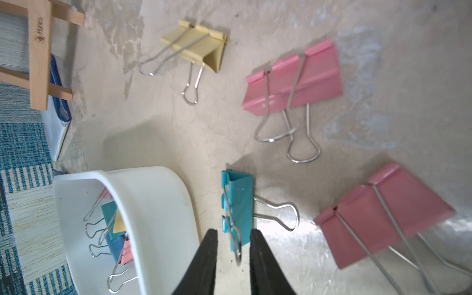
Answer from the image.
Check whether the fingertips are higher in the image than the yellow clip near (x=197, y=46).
no
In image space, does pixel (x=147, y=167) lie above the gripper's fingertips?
yes
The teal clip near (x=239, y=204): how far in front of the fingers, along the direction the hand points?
25 millimeters
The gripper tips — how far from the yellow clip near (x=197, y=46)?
125 millimeters
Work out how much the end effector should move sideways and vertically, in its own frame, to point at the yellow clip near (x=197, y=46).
left by 27 millimeters, up by 95 millimeters
